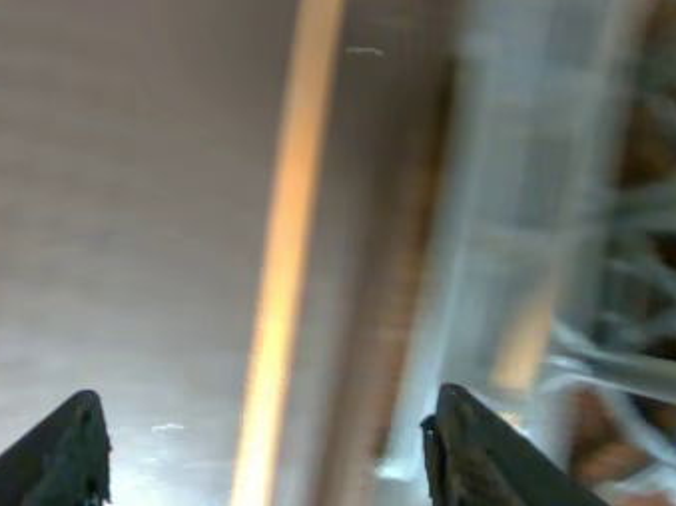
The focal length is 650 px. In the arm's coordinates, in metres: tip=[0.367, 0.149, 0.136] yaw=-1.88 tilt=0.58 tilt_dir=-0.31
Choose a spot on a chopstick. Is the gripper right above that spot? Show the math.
Chopstick: at (294, 194)
Spot straight below the gripper: (258, 366)
Offset right in the picture ≈ 0.013 m
Offset up in the picture ≈ 0.061 m
Picture right, in the arm's axes = (cos(yaw), sin(yaw)) = (cos(-1.88), sin(-1.88)) = (-0.304, -0.953)
Picture up, in the arm's axes = (-sin(yaw), cos(yaw)) = (0.953, -0.304)
Move = offset right * picture right + offset up * picture up = 0.013 * (-0.304, -0.953) + 0.061 * (0.953, -0.304) = (0.054, -0.031) m
New position = tip + move = (0.367, 0.149) + (0.054, -0.031) = (0.421, 0.118) m
Length of the move = sqrt(0.054^2 + (-0.031)^2) = 0.062 m
Lined up (within 0.02 m)? 0.062 >= 0.02, so no
